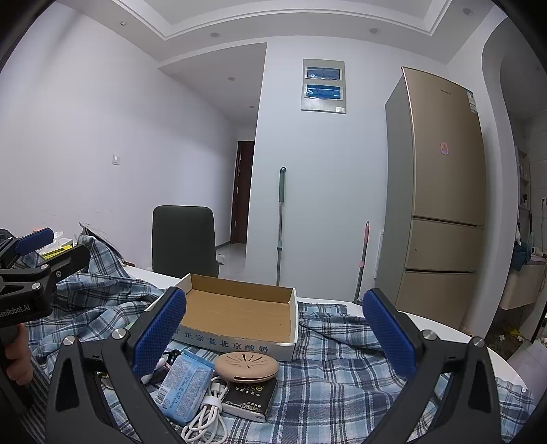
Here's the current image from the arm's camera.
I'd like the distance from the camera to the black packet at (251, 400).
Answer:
0.167 meters
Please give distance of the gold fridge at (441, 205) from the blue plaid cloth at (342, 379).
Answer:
0.935 meters
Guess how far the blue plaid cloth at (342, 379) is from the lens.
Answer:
0.220 meters
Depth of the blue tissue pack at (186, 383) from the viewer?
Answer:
0.159 meters
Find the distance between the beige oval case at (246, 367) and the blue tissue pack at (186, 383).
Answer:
0.073 meters
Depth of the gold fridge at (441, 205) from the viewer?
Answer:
0.752 meters
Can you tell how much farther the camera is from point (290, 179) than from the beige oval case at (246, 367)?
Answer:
1.197 meters
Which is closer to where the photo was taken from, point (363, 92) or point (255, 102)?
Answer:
Point (363, 92)
